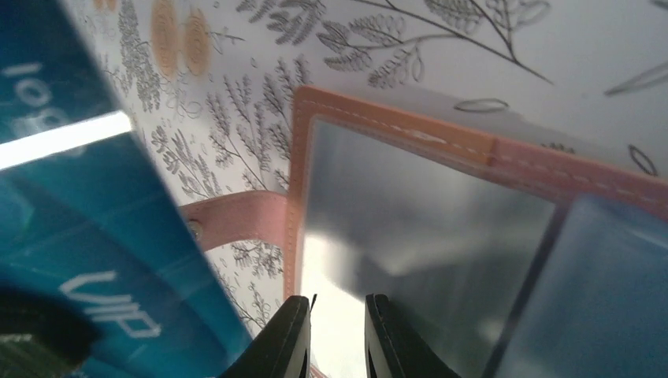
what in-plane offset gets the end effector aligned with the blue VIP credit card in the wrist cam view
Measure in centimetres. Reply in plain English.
Needs 3.9 centimetres left and 3.9 centimetres up to point at the blue VIP credit card.
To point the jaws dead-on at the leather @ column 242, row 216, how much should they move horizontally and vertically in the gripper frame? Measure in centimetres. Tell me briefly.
3.7 centimetres left and 1.1 centimetres up.
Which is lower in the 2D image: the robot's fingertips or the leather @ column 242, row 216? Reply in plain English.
The robot's fingertips are lower in the 2D image.
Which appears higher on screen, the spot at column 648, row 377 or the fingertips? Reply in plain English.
In the shot, the fingertips appear higher than the spot at column 648, row 377.
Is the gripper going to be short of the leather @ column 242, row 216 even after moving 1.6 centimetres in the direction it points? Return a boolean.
True
